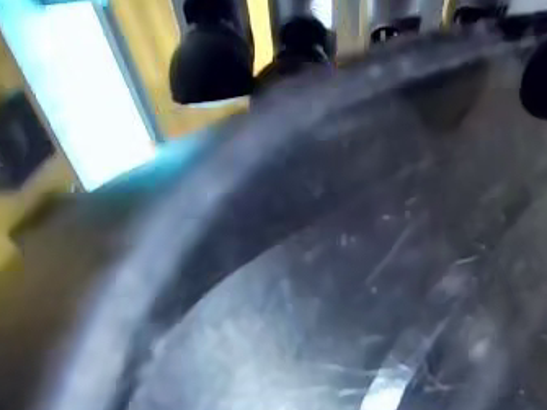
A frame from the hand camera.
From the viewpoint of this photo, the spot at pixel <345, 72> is 8.3 centimeters away.
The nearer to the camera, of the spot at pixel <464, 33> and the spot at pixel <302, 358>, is the spot at pixel <464, 33>.
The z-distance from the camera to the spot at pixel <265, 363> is 12.8 centimeters.
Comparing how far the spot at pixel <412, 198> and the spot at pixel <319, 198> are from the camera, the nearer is the spot at pixel <319, 198>.
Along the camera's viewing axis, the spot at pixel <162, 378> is 11.4 centimeters out.
